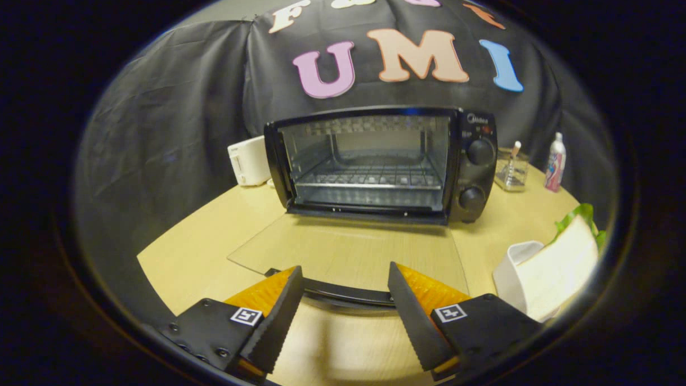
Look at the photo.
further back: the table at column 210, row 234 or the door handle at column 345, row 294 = table
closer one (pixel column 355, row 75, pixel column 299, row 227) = pixel column 299, row 227
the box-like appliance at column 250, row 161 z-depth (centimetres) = 52
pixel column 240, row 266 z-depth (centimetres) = 23
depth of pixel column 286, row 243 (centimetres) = 27
